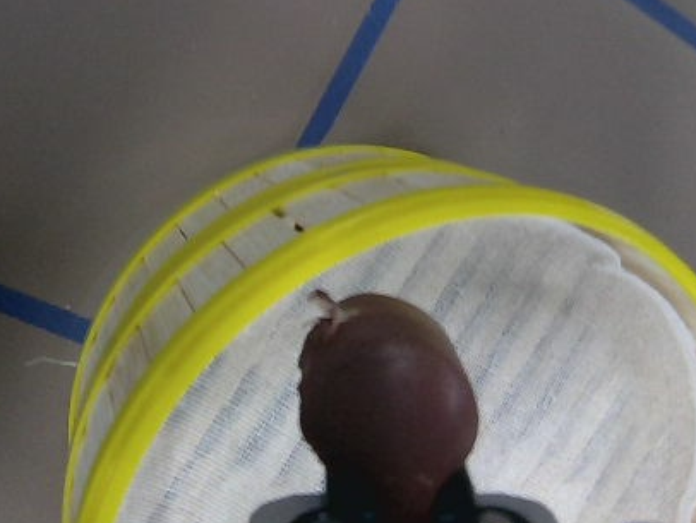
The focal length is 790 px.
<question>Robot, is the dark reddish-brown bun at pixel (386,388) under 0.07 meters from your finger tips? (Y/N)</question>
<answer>Y</answer>
